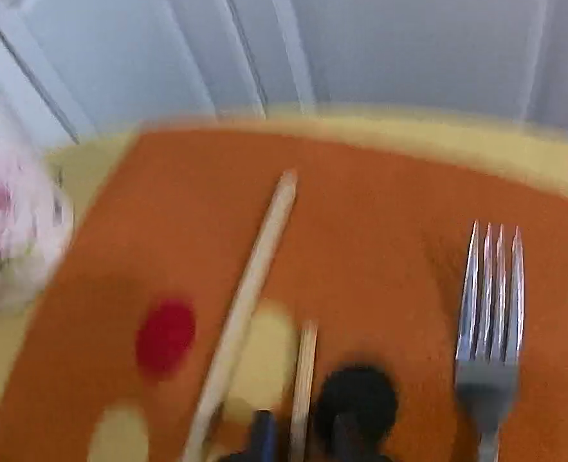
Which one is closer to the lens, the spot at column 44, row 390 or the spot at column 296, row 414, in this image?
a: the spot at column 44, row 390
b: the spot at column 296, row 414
b
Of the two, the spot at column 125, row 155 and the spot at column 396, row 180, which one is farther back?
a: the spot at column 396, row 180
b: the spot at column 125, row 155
b
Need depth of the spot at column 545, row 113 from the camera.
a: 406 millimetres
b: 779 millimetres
a
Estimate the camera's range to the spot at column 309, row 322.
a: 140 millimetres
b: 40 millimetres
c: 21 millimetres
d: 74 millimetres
a
